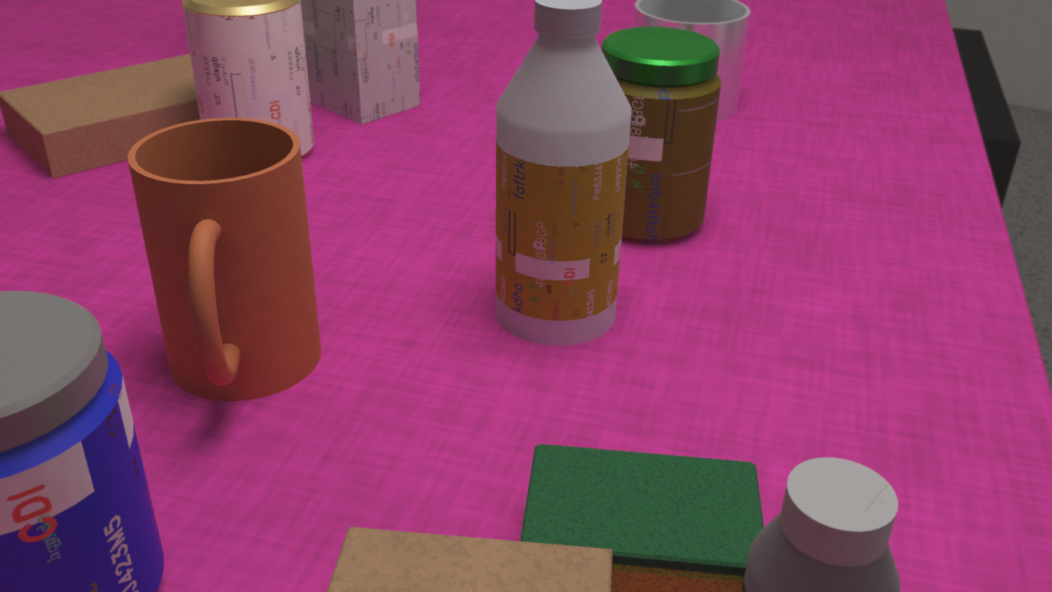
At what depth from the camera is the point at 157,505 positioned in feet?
1.342

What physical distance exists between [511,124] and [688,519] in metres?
0.198

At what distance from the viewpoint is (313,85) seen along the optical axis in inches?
30.74

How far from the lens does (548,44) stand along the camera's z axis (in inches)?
17.87

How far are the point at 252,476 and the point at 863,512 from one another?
255 millimetres

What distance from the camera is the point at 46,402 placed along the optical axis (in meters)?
0.296

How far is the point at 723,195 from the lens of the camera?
2.182 feet

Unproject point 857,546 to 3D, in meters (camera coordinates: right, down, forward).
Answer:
(0.089, 0.067, 0.272)

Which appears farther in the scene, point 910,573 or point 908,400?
point 908,400

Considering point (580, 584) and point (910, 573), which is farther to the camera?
point (910, 573)

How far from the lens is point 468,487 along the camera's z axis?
42.1cm

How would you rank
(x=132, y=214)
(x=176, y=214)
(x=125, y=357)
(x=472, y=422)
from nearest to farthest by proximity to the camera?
(x=176, y=214), (x=472, y=422), (x=125, y=357), (x=132, y=214)

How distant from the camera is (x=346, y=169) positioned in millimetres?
689

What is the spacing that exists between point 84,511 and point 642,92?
36.1 centimetres

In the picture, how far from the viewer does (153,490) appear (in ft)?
1.365

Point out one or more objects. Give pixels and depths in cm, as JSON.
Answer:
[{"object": "bottle", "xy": [560, 182], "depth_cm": 46.5}, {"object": "box", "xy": [98, 113], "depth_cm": 68.1}]

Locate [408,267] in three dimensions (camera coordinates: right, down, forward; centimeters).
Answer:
(-6.7, -1.6, 57.7)

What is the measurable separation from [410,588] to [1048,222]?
96.42 inches
